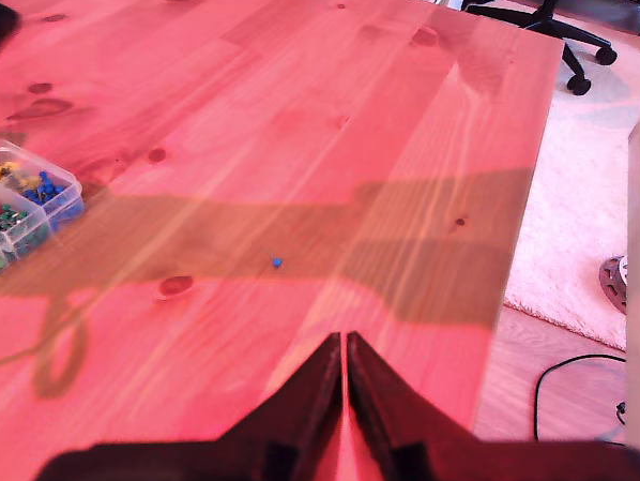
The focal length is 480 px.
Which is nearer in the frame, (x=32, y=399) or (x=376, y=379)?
(x=376, y=379)

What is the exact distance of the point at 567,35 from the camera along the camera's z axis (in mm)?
1956

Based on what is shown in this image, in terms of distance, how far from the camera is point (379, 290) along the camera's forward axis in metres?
0.25

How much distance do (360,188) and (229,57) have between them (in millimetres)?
175

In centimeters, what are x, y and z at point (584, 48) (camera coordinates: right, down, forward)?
(111.9, -80.9, 204.0)

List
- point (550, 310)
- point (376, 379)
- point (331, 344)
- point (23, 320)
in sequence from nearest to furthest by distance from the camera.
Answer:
point (376, 379) → point (331, 344) → point (23, 320) → point (550, 310)

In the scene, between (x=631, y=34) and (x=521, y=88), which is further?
(x=631, y=34)

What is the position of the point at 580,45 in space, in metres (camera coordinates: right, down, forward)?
(1.107, -0.827, 2.050)

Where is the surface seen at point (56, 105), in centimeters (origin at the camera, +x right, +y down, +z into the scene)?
(-17.4, -8.9, 32.4)

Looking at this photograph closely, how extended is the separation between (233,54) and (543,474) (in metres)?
0.40

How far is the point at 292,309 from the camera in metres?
0.23

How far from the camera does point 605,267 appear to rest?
1151mm

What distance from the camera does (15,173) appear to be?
10.40 inches

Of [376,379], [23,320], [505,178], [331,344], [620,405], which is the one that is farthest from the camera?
[620,405]

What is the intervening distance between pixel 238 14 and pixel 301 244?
28.3 cm

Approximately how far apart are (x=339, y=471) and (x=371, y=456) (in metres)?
0.11

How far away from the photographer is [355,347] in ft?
0.39

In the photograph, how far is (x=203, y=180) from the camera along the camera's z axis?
29.0 cm

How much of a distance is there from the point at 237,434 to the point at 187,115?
28.8cm

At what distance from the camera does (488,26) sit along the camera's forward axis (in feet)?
1.60

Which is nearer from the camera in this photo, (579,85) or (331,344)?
(331,344)

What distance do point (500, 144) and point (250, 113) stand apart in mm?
180

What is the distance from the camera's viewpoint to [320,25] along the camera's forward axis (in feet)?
1.47
